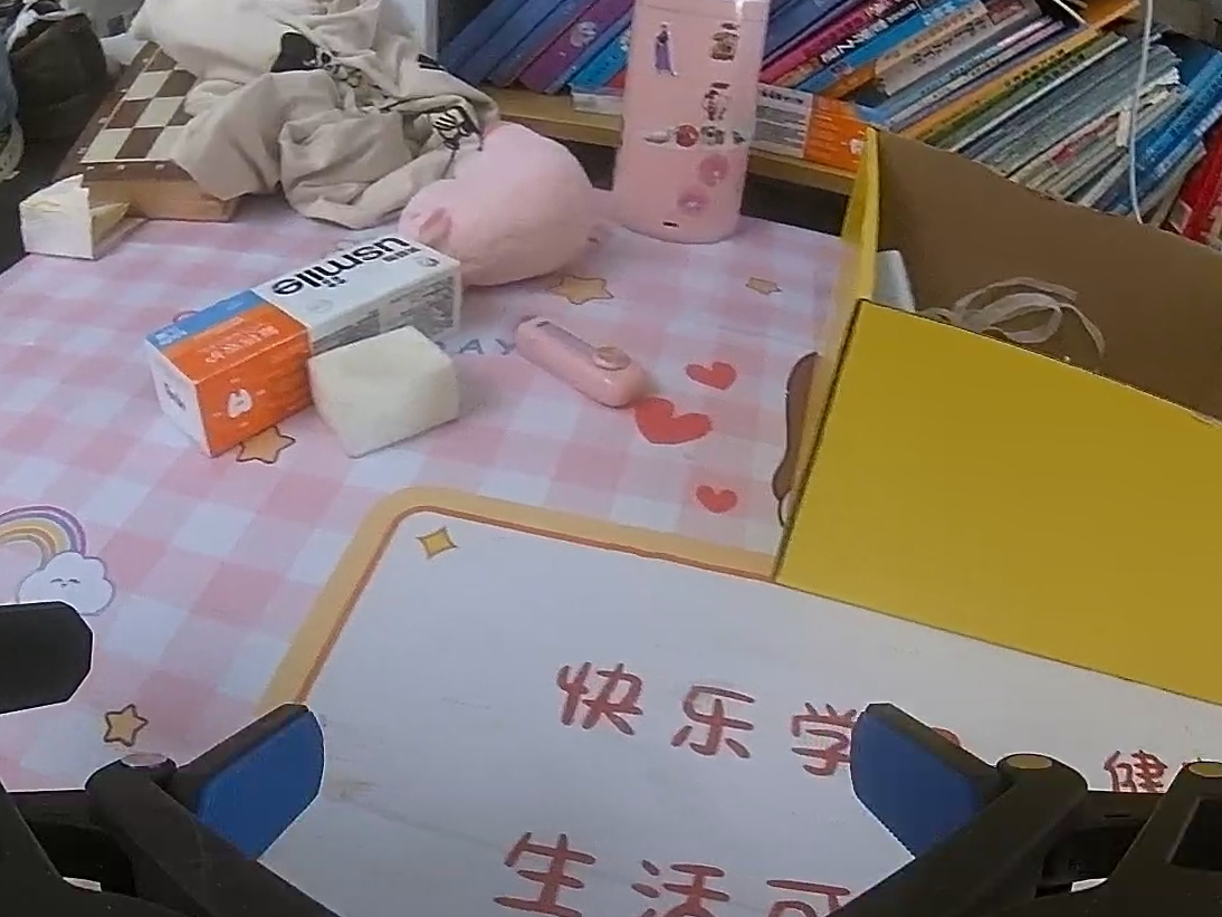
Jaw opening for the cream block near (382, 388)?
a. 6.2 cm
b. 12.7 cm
a.
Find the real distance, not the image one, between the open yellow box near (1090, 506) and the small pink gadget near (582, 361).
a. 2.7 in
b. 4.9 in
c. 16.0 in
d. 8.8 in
d.
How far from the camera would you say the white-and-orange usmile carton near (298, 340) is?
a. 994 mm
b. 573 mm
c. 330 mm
c.
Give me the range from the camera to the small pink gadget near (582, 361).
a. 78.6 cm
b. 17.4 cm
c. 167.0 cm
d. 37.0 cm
d.
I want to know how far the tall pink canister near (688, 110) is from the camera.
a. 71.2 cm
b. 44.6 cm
b.
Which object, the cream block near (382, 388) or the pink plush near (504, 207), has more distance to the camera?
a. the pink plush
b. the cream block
a.
